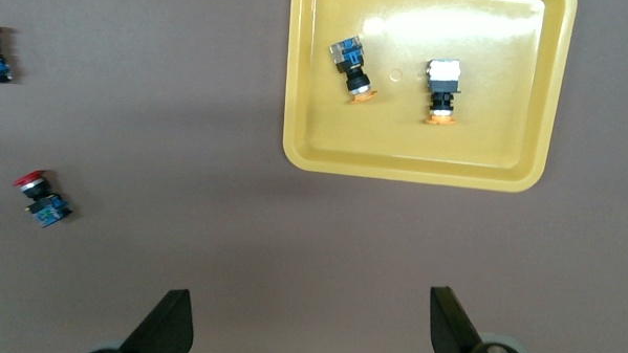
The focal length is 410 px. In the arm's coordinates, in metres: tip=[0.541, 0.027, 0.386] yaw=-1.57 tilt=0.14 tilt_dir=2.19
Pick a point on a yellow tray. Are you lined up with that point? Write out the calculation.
Yellow tray: at (504, 21)
Spot straight below the gripper: (360, 136)
Gap right in the picture ≈ 0.178 m
Gap up in the picture ≈ 0.144 m
Picture right, in the arm's axes = (cos(yaw), sin(yaw)) = (cos(-1.57), sin(-1.57)) = (0.001, -1.000)
Picture up, in the arm's axes = (-sin(yaw), cos(yaw)) = (1.000, 0.001)
Move = gap right × picture right + gap up × picture up = 0.178 × (0.001, -1.000) + 0.144 × (1.000, 0.001) = (0.144, -0.178) m
Target = tip + move = (0.541, 0.027) + (0.144, -0.178) = (0.685, -0.151) m
Distance to move = √(0.144² + (-0.178)²) = 0.229 m
Lined up (within 0.02 m)? 0.229 ≥ 0.02, so no
